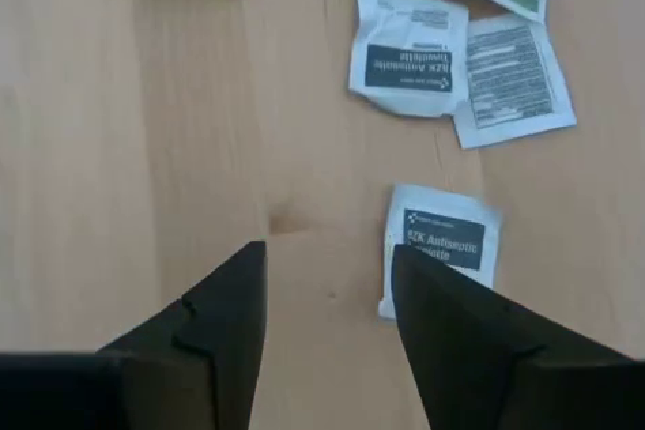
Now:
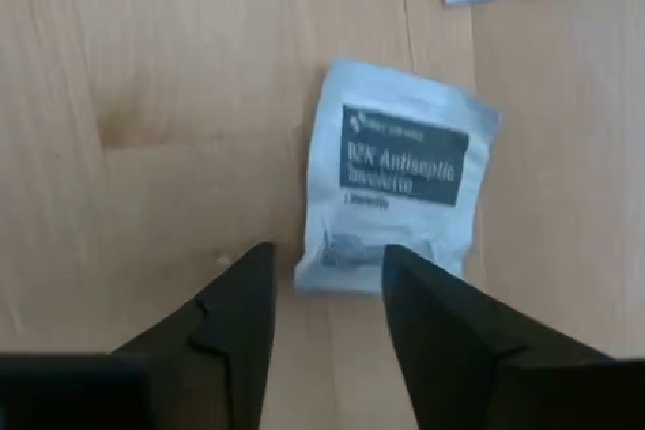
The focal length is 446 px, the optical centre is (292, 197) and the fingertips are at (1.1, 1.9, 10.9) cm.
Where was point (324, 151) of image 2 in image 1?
[394, 235]
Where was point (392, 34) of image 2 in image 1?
[430, 168]
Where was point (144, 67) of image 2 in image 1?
[292, 185]
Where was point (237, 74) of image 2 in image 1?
[342, 191]
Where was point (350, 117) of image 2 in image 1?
[408, 215]
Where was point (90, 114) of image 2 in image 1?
[265, 211]
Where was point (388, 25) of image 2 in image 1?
[428, 163]
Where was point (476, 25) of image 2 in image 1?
[483, 161]
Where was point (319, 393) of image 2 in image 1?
[390, 393]
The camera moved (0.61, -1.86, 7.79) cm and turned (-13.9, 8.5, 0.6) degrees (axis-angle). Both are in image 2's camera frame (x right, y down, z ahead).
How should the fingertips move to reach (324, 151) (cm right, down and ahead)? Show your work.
Match in image 1: (394, 235)
Lens distortion: small
Corrected for the turn = (394, 235) rotated by (13.9, -8.5, -0.6) degrees = (326, 126)
Parallax in y = 126 − 151 = -25 px
Pixels from centre = 126 − 197 = -71 px
Depth = (focal length × move down − pixels from centre × move ahead) ÷ parallax = (446 × (-1.86) − (-71) × 7.79) ÷ (-25) = (-829.56 − (-553.09)) ÷ (-25) = -276.47 ÷ (-25) = 11.1 cm
Right of the camera = (x − centre x) × depth ÷ focal length = (324 − 292) × 11.1 ÷ 446 = 0.8 cm
Down from the camera = (y − centre y) × depth ÷ focal length = (151 − 197) × 11.1 ÷ 446 = -1.1 cm
From the fingertips = (right, down, depth) − fingertips = (0.8, -1.1, 11.1) − (1.1, 1.9, 10.9) = (-0.3, -3.0, 0.2) cm
Between the fingers? no
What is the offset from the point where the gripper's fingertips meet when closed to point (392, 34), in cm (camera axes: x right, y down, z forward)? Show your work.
Match in image 1: (430, 168)
Lens distortion: small
Corrected for the turn = (430, 168) rotated by (13.9, -8.5, -0.6) degrees = (364, 57)
Parallax in x = 364 − 392 = -28 px
Pixels from centre = 364 − 292 = 72 px
Depth = (focal length × move right − pixels from centre × move ahead) ÷ parallax = (446 × 0.61 − 72 × 7.79) ÷ (-28) = (272.06 − 560.88) ÷ (-28) = -288.82 ÷ (-28) = 10.3 cm
Right of the camera = (x − centre x) × depth ÷ focal length = (392 − 292) × 10.3 ÷ 446 = 2.3 cm
Down from the camera = (y − centre y) × depth ÷ focal length = (34 − 197) × 10.3 ÷ 446 = -3.8 cm
From the fingertips = (right, down, depth) − fingertips = (2.3, -3.8, 10.3) − (1.1, 1.9, 10.9) = (1.2, -5.7, -0.6) cm
Between the fingers? no
